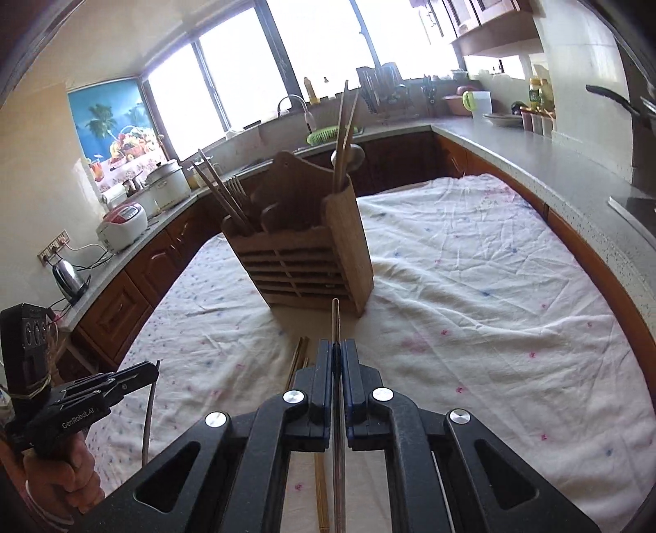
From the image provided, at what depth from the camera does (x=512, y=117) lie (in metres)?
0.637

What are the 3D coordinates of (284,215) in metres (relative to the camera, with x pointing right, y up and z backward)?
(-0.049, 0.065, -0.246)

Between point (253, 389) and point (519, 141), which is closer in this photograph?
point (253, 389)

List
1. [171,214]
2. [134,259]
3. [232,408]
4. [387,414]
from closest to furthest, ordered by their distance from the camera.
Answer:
[387,414]
[232,408]
[134,259]
[171,214]

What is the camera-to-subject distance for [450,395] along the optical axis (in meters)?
0.172

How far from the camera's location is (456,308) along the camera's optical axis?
0.234 metres

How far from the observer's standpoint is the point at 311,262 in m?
0.244

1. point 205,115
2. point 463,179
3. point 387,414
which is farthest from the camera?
point 205,115

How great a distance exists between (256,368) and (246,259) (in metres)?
0.125

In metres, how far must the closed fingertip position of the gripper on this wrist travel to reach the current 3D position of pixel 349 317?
0.147

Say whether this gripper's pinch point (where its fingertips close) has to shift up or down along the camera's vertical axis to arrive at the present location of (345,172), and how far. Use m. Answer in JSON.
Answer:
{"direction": "up", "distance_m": 0.141}

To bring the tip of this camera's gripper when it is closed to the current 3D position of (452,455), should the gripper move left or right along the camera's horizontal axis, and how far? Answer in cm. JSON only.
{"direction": "right", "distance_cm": 3.2}

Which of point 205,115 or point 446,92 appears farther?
point 205,115

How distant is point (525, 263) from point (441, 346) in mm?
162

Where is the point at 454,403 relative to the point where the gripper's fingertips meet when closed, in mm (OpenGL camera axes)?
(94, -60, -36)

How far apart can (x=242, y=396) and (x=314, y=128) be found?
1.563m

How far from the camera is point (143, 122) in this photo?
1.398 m

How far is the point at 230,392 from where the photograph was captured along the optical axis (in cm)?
23.7

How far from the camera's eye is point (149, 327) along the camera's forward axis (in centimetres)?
39.2

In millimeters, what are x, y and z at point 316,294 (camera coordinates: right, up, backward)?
(-18, -15, -277)

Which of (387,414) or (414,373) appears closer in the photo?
(387,414)

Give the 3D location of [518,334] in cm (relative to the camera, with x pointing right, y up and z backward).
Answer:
(17.0, -5.0, -18.3)

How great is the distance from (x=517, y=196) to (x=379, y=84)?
1.227 metres

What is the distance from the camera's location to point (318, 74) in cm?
131.9

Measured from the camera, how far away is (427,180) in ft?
3.605

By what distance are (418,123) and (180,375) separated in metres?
1.334

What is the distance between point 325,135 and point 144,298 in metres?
1.194
